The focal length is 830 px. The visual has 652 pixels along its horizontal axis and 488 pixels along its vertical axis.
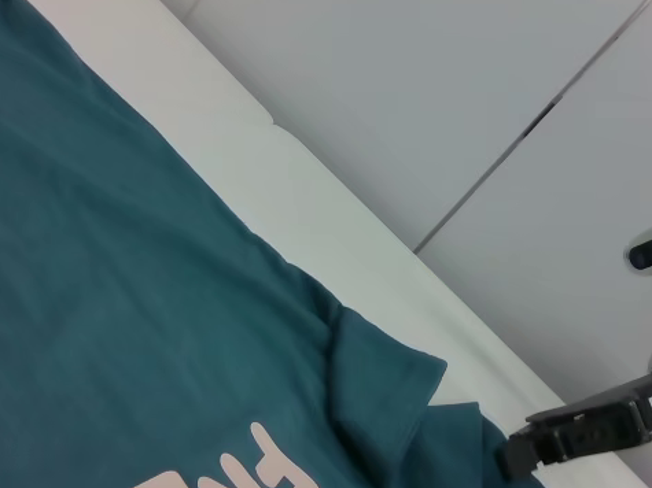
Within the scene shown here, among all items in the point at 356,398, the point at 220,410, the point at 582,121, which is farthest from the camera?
the point at 582,121

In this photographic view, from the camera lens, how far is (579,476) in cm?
68.1

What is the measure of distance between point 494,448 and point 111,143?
0.302 meters

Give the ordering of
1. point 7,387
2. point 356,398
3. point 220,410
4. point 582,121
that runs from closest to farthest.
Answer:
point 7,387
point 220,410
point 356,398
point 582,121

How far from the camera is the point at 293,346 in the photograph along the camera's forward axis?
1.569 ft

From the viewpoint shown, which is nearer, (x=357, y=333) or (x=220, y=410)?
(x=220, y=410)

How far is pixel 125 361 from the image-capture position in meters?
0.369

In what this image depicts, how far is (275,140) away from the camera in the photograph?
830 millimetres

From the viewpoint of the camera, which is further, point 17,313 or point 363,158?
point 363,158

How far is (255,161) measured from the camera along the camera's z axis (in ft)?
2.416

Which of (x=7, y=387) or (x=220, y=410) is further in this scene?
(x=220, y=410)

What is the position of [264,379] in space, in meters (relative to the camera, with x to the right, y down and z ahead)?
(-0.032, 0.071, 0.436)

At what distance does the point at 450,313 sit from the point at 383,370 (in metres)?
0.294

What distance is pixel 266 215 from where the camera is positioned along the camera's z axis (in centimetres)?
64.6

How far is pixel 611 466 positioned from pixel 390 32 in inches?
19.21

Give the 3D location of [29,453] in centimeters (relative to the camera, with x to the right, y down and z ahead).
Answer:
(-10.3, 7.3, 29.1)

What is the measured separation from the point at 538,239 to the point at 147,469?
2.036ft

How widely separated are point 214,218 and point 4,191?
164mm

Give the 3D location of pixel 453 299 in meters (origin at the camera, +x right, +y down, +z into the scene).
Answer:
(0.125, 0.055, 0.820)

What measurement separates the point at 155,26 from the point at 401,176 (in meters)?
0.300

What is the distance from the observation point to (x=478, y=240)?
0.888 metres

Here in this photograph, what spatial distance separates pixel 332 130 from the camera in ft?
3.058

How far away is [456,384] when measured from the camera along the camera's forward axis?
2.127ft
